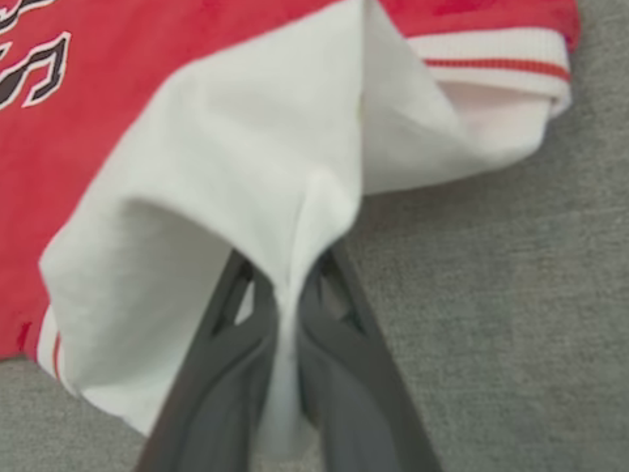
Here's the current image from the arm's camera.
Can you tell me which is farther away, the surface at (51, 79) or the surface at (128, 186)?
surface at (51, 79)
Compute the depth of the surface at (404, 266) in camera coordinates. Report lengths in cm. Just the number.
13.7
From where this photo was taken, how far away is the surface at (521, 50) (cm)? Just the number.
11.8
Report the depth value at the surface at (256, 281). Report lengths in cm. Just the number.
9.0
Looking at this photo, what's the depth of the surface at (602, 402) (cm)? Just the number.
11.9
